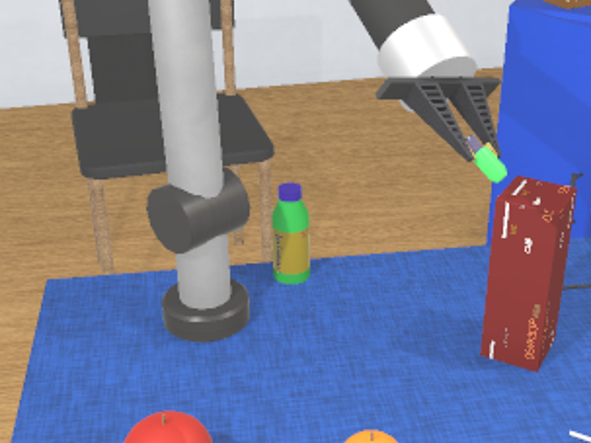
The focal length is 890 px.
(1) I'm trying to figure out if the bottle at (x=291, y=237) or the box at (x=527, y=272) is closer to the camera. Which?
Solution: The box
(2) Estimate the true distance between the box at (x=527, y=272) and the point at (x=123, y=32). Measure in centimetres.
Solution: Approx. 160.6 centimeters
(3) Please report the distance between the lens and the point at (x=194, y=61). Measure in centimetres.
Solution: Approx. 93.6 centimeters
(4) Of the point at (x=307, y=264) and the point at (x=123, y=32), which lies nearer to the camera?
Solution: The point at (x=307, y=264)
(5) So how far away from us is the point at (x=326, y=237) in this picture, in centimetres?
Solution: Approx. 269.1 centimeters
(6) Given the point at (x=398, y=45) and the point at (x=233, y=262), return the one closer to the camera.
Solution: The point at (x=398, y=45)
(7) Is the gap between the camera and the point at (x=225, y=16) smaller than 600 centimeters? Write 1 for yes and 0 for no.
Solution: 1
